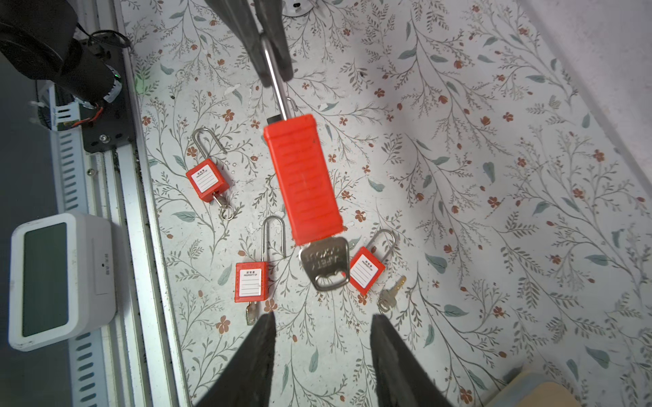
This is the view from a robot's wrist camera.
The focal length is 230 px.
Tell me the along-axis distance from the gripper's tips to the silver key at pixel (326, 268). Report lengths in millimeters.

17 mm

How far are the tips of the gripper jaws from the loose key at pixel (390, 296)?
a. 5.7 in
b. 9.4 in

b. 9.4 in

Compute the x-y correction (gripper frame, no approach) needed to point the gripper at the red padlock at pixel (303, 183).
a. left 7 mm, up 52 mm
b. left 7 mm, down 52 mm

a. left 7 mm, up 52 mm

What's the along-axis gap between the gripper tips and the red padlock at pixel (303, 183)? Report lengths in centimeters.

1.9 cm

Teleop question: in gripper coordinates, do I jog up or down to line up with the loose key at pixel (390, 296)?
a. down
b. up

a. down

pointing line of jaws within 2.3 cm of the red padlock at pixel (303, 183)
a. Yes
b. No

b. No

